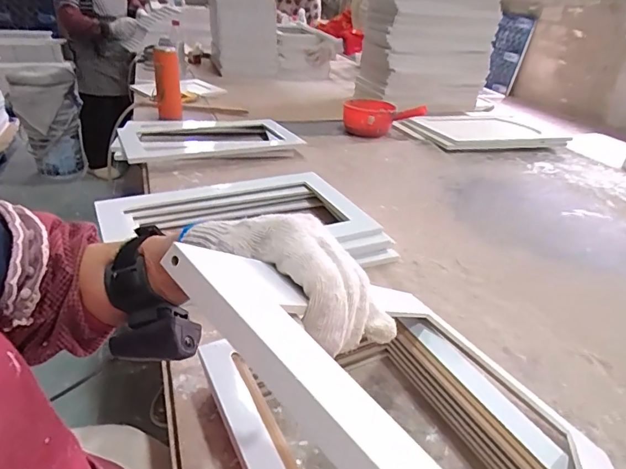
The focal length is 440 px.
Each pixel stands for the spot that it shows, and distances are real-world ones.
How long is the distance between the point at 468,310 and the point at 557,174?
753 millimetres

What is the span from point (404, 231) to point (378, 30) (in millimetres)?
1104

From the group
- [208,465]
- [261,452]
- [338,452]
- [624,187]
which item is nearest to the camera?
[338,452]

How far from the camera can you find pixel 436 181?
108.6cm

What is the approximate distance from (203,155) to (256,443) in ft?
2.688

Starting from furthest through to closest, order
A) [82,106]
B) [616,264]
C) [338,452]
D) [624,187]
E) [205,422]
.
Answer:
1. [82,106]
2. [624,187]
3. [616,264]
4. [205,422]
5. [338,452]

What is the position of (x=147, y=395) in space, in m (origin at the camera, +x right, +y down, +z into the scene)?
(-0.551, 0.540, 1.479)

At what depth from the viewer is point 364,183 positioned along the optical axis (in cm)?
104.4

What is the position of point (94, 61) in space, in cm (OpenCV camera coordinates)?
(-120.1, -95.1, 243.1)

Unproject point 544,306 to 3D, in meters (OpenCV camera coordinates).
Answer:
(0.351, 0.109, 0.671)

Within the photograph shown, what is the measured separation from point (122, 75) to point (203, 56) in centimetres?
53.7

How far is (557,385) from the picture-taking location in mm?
541

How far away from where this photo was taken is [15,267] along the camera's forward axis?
0.300m

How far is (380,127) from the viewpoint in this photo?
1.321 m

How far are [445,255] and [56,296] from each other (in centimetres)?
60.8

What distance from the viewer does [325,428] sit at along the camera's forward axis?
0.152m

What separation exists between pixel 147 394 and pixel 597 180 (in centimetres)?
151.0

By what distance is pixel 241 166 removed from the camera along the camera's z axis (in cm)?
106.7

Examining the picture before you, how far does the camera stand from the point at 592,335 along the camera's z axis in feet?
2.061

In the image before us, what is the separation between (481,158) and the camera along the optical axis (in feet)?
4.047

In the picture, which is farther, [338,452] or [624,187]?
[624,187]

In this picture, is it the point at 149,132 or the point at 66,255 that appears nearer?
the point at 66,255

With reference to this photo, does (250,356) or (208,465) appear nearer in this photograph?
(250,356)
